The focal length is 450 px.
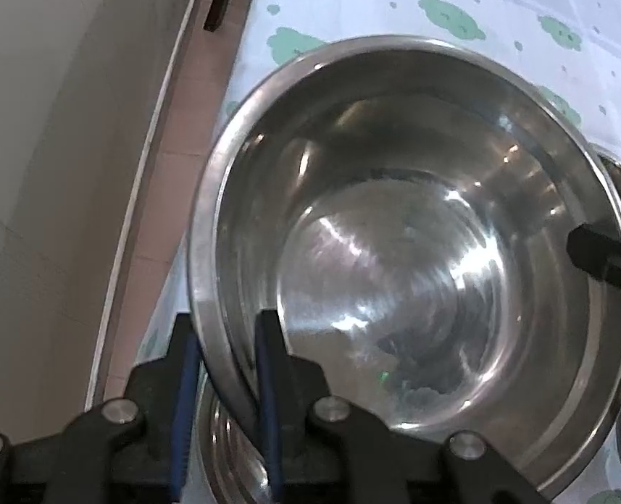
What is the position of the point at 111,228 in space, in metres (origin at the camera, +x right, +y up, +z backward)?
(-0.400, 0.044, -0.835)

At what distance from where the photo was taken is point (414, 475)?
2.86 inches

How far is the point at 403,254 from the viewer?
0.609 ft

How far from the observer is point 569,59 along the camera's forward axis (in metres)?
0.39

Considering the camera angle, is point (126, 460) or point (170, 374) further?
point (170, 374)

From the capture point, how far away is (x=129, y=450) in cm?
7.1

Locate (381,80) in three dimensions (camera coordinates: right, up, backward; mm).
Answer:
(30, 66, -164)

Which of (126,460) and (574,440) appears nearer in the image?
(126,460)

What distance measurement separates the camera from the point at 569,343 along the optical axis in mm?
169

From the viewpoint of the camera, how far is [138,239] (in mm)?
1027

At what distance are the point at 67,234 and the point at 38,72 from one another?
27.2 cm

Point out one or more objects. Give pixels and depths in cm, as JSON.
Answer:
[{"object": "big steel bowl", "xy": [415, 261], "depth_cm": 18.6}]

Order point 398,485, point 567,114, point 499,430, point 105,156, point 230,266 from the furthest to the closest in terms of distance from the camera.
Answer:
point 105,156, point 567,114, point 499,430, point 230,266, point 398,485

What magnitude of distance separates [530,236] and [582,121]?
266mm

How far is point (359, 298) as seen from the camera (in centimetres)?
17.8

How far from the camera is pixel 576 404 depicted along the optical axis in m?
0.15

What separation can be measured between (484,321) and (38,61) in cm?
51.3

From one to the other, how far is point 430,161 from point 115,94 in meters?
0.69
